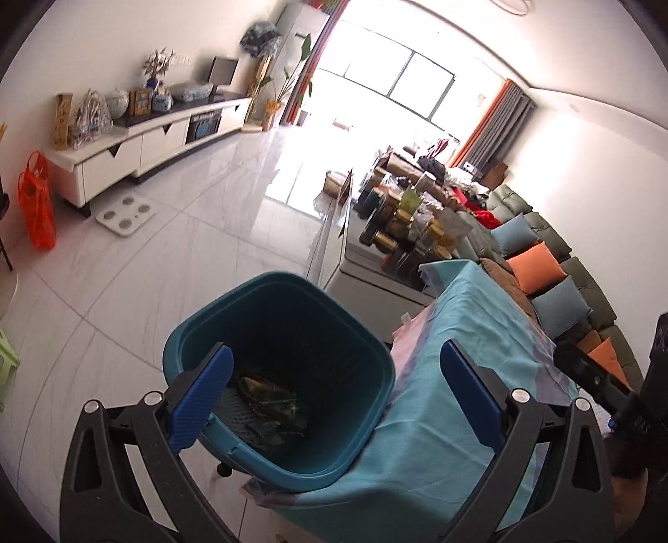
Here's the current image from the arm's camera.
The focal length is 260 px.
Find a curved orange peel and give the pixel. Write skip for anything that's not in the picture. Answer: skip
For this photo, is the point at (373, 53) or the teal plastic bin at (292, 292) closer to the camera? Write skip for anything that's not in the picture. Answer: The teal plastic bin at (292, 292)
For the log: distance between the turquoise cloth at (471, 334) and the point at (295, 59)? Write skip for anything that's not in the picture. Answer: 10.9 feet
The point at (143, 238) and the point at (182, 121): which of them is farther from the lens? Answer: The point at (182, 121)
